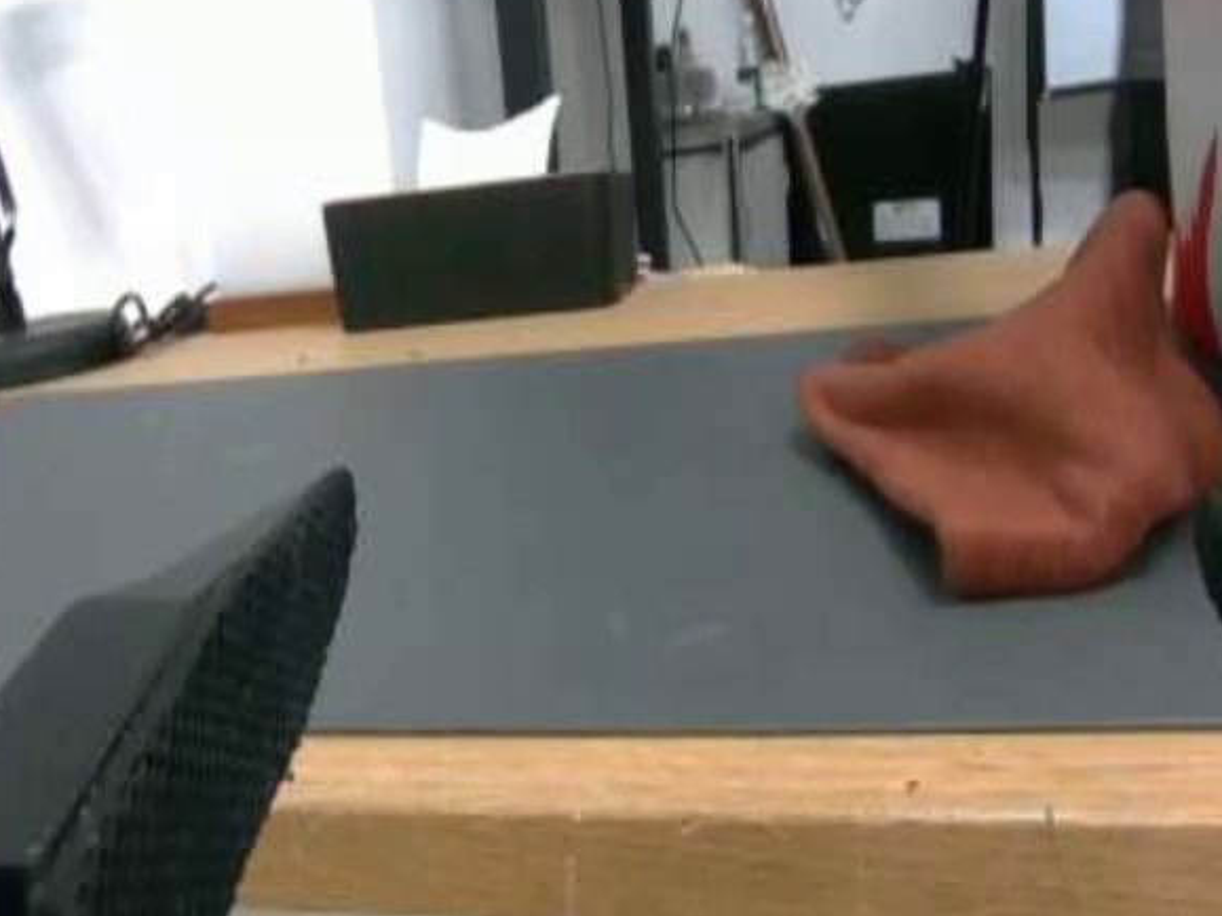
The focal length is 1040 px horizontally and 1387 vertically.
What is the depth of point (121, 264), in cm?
99.7
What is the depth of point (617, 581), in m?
0.320
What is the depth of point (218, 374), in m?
0.740
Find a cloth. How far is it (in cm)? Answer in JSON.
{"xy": [1052, 431], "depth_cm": 30.4}
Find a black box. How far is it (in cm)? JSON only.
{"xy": [503, 245], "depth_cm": 80.3}
